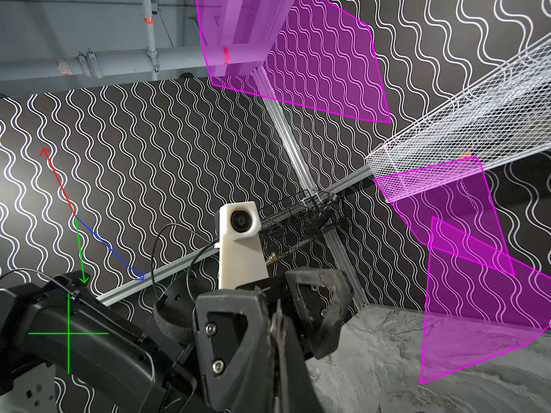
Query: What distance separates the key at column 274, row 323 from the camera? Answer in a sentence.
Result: Along the camera's viewing axis, the key at column 274, row 323 is 3.7 in out.
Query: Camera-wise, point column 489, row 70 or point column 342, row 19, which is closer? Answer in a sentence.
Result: Out of point column 489, row 70 and point column 342, row 19, closest to the camera is point column 489, row 70.
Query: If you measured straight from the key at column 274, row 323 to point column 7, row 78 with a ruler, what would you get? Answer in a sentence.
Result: The Euclidean distance from the key at column 274, row 323 to point column 7, row 78 measures 103.9 in.
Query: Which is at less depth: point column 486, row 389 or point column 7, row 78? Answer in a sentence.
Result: When point column 486, row 389 and point column 7, row 78 are compared by distance to the camera, the closer is point column 486, row 389.
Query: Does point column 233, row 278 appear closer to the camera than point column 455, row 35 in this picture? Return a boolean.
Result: True
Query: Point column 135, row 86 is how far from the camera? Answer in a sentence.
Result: The depth at point column 135, row 86 is 28.3 in.
